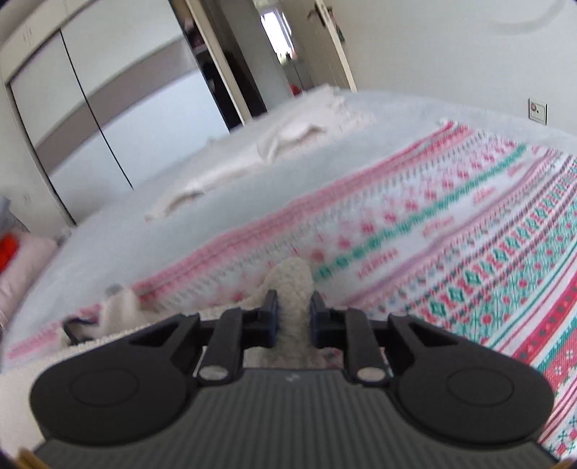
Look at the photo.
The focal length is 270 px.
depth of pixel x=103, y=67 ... 50in
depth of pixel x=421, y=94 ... 44in
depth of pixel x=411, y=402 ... 2in
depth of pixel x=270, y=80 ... 117in
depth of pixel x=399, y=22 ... 36in
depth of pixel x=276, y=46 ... 119in
